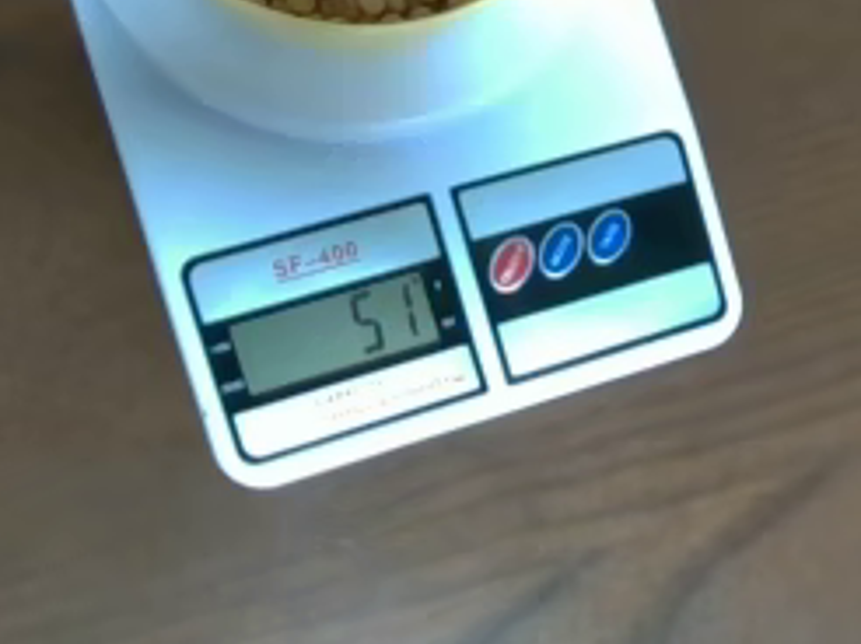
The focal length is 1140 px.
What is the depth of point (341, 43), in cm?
24.5
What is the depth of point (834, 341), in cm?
34.9
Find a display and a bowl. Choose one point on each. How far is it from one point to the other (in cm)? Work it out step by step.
Display: pixel (372, 323), depth ≈ 30.4 cm
Bowl: pixel (334, 82), depth ≈ 26.3 cm
Gap across the image ≈ 5.3 cm
Depth gap = 30.4 − 26.3 = 4.1 cm
Distance = √(gap across the image² + depth gap²) = √(5.3² + 4.1²) = 6.7 cm
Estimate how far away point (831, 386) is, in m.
0.35
